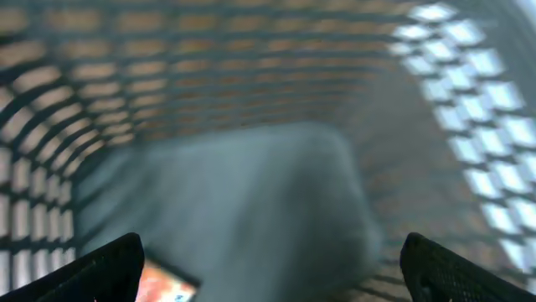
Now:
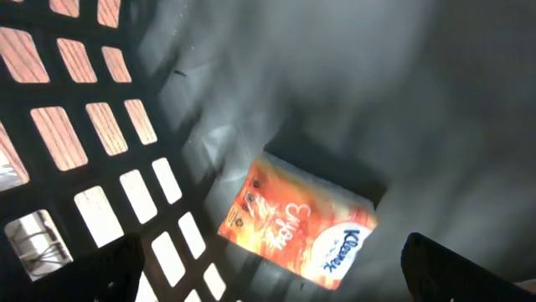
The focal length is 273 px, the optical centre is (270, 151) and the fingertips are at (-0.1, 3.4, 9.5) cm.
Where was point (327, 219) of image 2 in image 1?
[167, 289]
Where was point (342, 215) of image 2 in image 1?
[175, 288]
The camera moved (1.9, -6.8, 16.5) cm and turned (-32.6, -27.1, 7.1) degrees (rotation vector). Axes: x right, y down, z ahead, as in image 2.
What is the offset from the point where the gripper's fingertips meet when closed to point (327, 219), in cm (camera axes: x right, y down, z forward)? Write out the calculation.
In image 1: (167, 289)
Lens distortion: small
Without the rotation = (167, 289) rotated by (32.6, 27.1, -7.1) degrees = (313, 121)
Disparity in y = 121 - 219 = -98 px
Pixels from centre = 121 - 151 = -30 px
Depth = (focal length · move down - pixels from centre · move ahead) / disparity = (273 · (-6.8) - (-30) · 16.5) / (-98) = (-1856.4 - (-495)) / (-98) = -1361.4 / (-98) = 13.9 cm
Right of the camera = (x - centre x) · depth / focal length = (327 - 270) · 13.9 / 273 = 2.9 cm
Down from the camera = (y - centre y) · depth / focal length = (219 - 151) · 13.9 / 273 = 3.5 cm
Offset = (right, down, depth) - fingertips = (2.9, 3.5, 13.9) - (-0.1, 3.4, 9.5) = (3.0, 0.1, 4.4) cm
Is that point where the fingertips would close? no
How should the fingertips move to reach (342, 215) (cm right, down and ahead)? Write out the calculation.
In image 1: (175, 288)
Lens distortion: small
Without the rotation = (175, 288) rotated by (32.6, 27.1, -7.1) degrees = (320, 120)
Disparity in y = 120 - 215 = -95 px
Pixels from centre = 120 - 151 = -31 px
Depth = (focal length · move down - pixels from centre · move ahead) / disparity = (273 · (-6.8) - (-31) · 16.5) / (-95) = (-1856.4 - (-511.5)) / (-95) = -1344.9 / (-95) = 14.2 cm
Right of the camera = (x - centre x) · depth / focal length = (342 - 270) · 14.2 / 273 = 3.7 cm
Down from the camera = (y - centre y) · depth / focal length = (215 - 151) · 14.2 / 273 = 3.3 cm
Offset = (right, down, depth) - fingertips = (3.7, 3.3, 14.2) - (-0.1, 3.4, 9.5) = (3.8, -0.1, 4.7) cm
Is that point where the fingertips would close? no
